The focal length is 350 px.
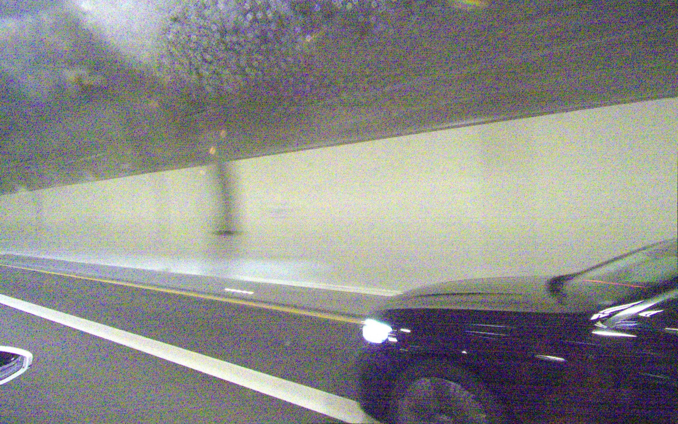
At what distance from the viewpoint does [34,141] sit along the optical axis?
13.9 meters

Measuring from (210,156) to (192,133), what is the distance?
823 mm

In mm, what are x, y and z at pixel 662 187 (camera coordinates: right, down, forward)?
(4486, -409, 4812)

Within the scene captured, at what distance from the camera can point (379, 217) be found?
7.09 meters

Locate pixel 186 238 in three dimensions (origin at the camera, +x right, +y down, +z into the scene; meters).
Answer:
(-4.57, 0.58, 10.39)

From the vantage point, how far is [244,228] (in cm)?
914

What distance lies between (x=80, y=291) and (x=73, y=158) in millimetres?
7947

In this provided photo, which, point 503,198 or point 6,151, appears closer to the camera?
point 503,198

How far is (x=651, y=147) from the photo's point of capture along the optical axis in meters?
4.81

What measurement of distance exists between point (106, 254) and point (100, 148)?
3682mm

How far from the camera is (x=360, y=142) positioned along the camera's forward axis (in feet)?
23.0

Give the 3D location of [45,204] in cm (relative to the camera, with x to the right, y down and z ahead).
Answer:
(-1363, -65, 1605)

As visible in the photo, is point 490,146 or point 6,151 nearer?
point 490,146

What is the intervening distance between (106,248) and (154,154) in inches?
184

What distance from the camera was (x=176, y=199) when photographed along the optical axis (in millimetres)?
10692

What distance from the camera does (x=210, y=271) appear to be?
9.46 m

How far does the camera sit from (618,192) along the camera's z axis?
5078 millimetres

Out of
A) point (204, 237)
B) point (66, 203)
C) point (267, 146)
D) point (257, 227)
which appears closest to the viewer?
point (267, 146)

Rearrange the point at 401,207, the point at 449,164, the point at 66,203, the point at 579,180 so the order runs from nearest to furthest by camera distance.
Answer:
the point at 579,180 → the point at 449,164 → the point at 401,207 → the point at 66,203

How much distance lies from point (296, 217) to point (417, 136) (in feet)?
11.1

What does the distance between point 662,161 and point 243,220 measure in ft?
27.2

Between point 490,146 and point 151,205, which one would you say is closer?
point 490,146

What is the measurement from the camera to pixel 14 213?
60.1 ft
